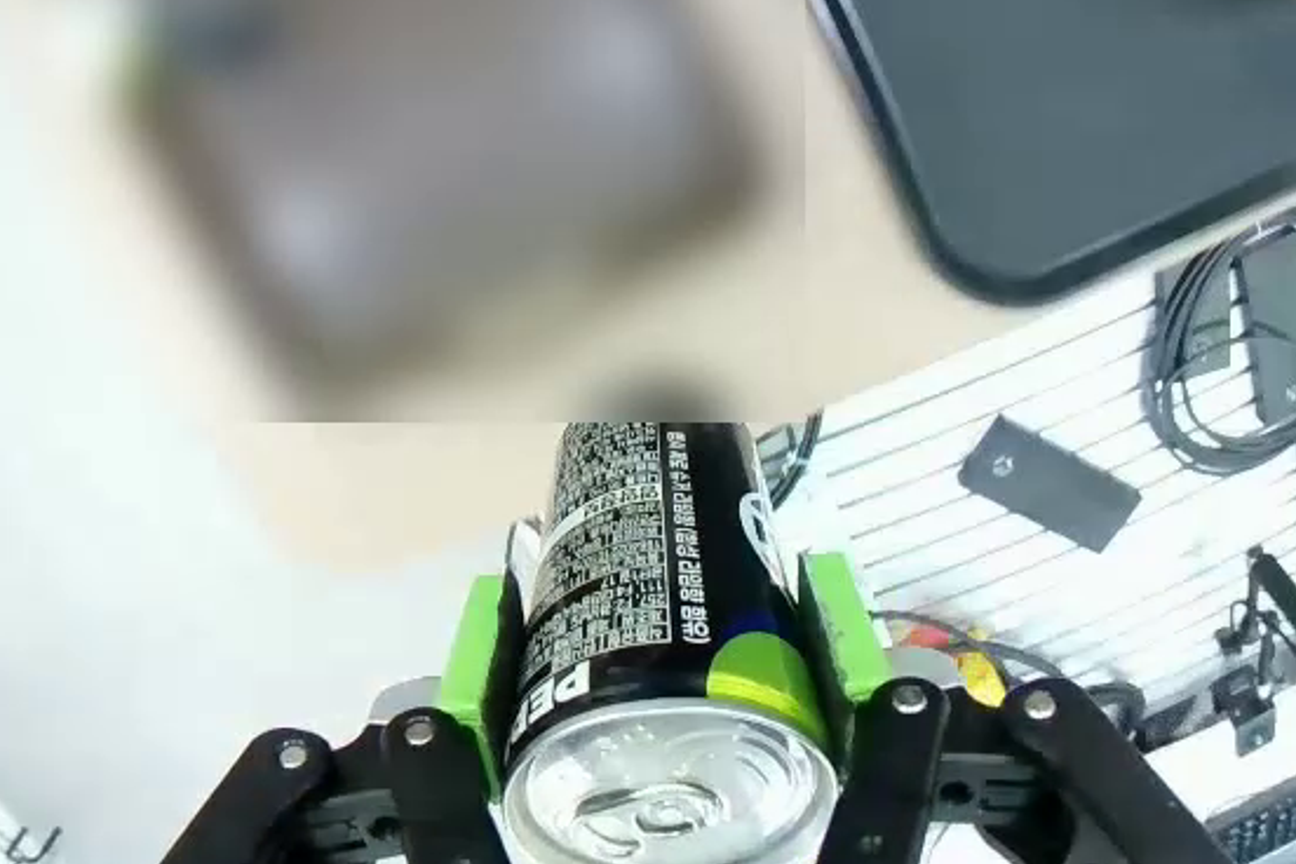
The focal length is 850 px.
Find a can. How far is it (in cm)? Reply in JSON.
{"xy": [667, 761], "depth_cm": 10.2}
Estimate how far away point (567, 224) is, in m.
0.407
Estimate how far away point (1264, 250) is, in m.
0.494
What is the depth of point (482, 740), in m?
0.101
